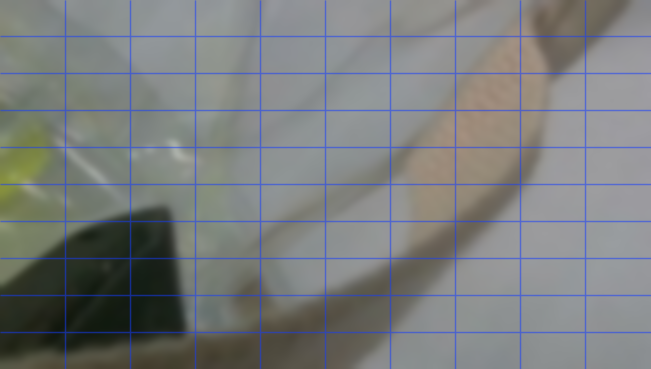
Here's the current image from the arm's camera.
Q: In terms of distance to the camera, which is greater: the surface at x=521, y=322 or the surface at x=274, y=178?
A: That would be the surface at x=274, y=178.
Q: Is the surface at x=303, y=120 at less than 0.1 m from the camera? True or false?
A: False
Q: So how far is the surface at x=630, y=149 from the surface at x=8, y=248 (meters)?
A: Roughly 0.209 m.
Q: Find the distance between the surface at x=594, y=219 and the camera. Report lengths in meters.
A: Its depth is about 0.219 m.
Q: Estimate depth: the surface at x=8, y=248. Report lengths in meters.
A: It's 0.222 m away.
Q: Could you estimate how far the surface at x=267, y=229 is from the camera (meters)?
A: Depth: 0.226 m.
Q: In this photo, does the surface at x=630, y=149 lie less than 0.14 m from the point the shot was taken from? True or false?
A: False
